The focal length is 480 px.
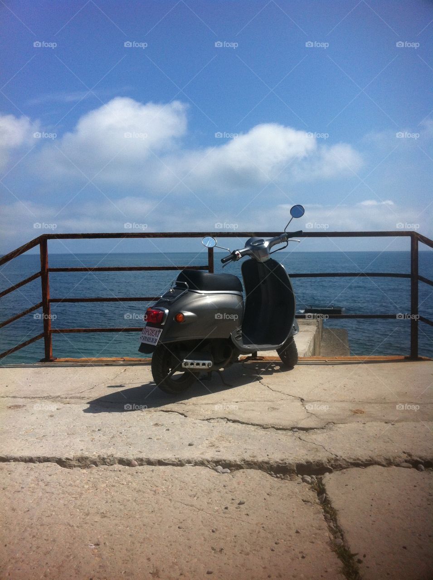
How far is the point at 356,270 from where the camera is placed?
234ft

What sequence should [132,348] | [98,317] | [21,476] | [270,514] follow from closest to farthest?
[270,514]
[21,476]
[132,348]
[98,317]

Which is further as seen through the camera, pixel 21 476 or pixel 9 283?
pixel 9 283

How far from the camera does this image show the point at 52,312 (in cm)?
3072

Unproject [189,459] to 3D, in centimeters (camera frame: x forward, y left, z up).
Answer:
(249, 14, -89)

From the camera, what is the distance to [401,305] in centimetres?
3884

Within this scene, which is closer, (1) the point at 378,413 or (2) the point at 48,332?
(1) the point at 378,413

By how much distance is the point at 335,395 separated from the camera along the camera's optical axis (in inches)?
142

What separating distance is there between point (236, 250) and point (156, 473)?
2034 mm

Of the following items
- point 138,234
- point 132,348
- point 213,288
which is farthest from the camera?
point 132,348

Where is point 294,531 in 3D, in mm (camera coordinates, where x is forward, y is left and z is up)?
(1899, -310, -962)

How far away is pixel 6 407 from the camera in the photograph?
343 centimetres

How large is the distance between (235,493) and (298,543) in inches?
17.1

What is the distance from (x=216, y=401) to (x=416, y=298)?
2654mm

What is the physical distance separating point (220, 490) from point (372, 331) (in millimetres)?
24939

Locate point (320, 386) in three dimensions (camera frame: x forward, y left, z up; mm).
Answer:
(3865, -844, -784)

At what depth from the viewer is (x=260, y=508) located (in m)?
2.07

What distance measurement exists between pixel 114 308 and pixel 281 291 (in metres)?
26.7

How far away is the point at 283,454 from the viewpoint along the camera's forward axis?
8.28 ft

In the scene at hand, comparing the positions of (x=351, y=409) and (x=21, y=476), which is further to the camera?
(x=351, y=409)

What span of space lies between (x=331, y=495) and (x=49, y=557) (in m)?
1.21

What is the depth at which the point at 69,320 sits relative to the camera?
1000 inches

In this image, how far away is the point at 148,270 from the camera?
479 cm
